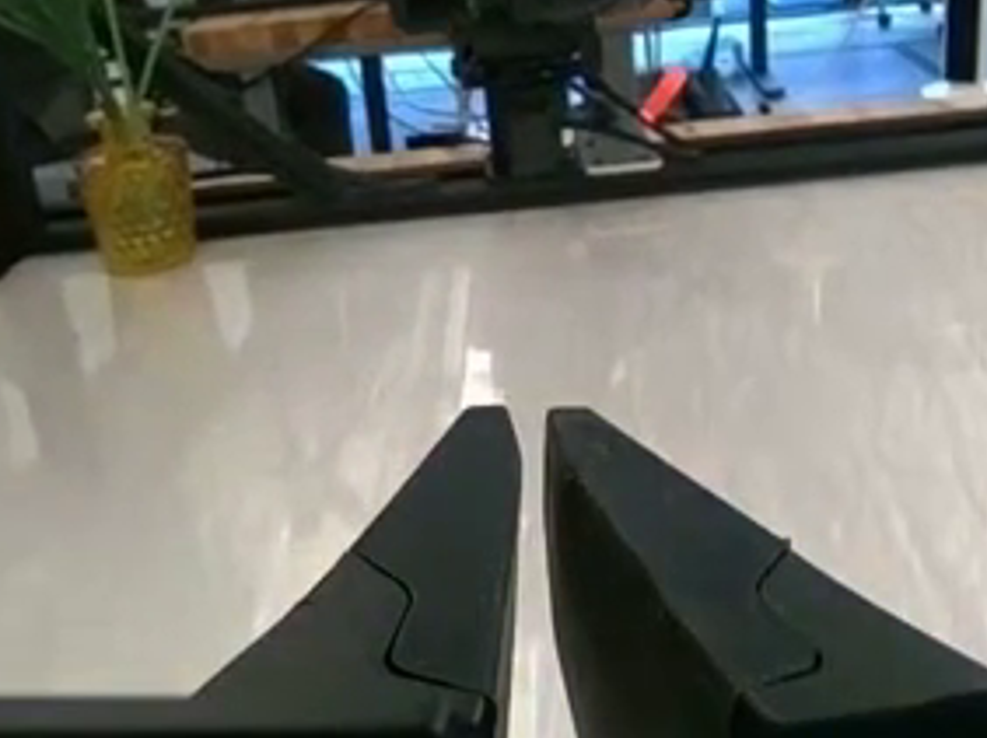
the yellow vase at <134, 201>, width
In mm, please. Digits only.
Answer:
67
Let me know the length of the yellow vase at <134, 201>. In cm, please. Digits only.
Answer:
9.5
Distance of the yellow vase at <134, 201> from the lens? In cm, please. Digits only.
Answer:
71.3
